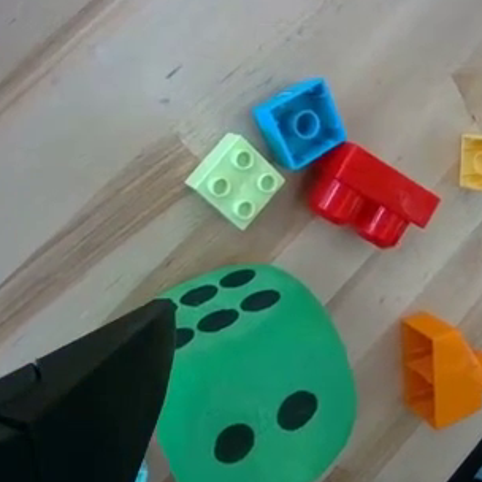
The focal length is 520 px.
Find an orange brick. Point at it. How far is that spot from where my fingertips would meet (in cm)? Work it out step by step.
Where the fingertips would meet: pixel (348, 318), depth: about 11.0 cm
Orange brick: pixel (443, 368), depth: about 30.1 cm
Ahead = object depth - fingertip depth = 30.1 - 11.0 = 19.1 cm
Right of the fingertips: about 7.4 cm
Down from the fingertips: about 6.3 cm
Total distance = sqrt(ahead^2 + right^2 + down^2) = sqrt(19.1^2 + 7.4^2 + 6.3^2) = 21.4 cm
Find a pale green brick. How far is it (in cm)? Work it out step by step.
Location: (237, 178)
Opposite edges: (208, 155), (266, 205)
Size in pixels = sqrt((266 - 208)^2 + (205 - 155)^2) = 77 px
Real size: about 3.5 cm
Depth = focal length * real size / size in pixels = 520 * 3.5 / 77 = 23.6 cm
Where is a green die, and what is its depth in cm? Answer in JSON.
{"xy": [249, 382], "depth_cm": 19.1}
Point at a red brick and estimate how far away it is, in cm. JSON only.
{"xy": [373, 195], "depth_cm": 25.4}
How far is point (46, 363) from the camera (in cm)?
7.4
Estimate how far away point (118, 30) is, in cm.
21.6
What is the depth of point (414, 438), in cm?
34.7
